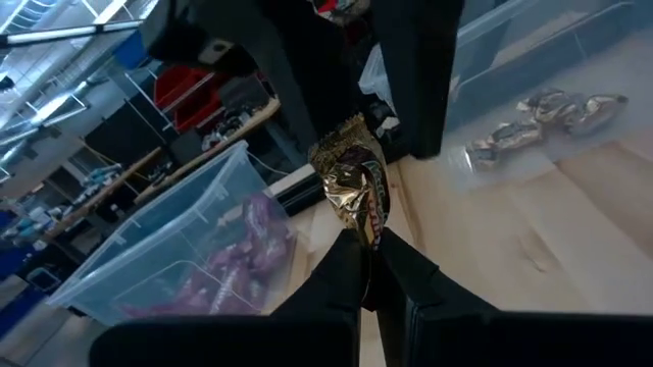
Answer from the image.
### Pick the nearer of the gold candy at (355, 189) and the point at (445, 188).
[a] the gold candy at (355, 189)
[b] the point at (445, 188)
[a] the gold candy at (355, 189)

### Pick the nearer of the point at (544, 208) and the point at (489, 34).
[a] the point at (489, 34)
[b] the point at (544, 208)
[a] the point at (489, 34)

### Pick the nearer of the point at (114, 127) and the point at (282, 59).
[a] the point at (282, 59)
[b] the point at (114, 127)
[a] the point at (282, 59)

### Pick the nearer of the point at (70, 51) and the point at (154, 99).
[a] the point at (154, 99)
[b] the point at (70, 51)
[a] the point at (154, 99)

### Estimate how far the gold candy at (355, 189) lies from the point at (282, 59) in the physical scene.
[a] 5.0cm
[b] 10.0cm
[a] 5.0cm

### How far do you reckon the point at (445, 188) is from the point at (70, 51)?
[a] 528.1cm
[b] 253.5cm
[a] 528.1cm

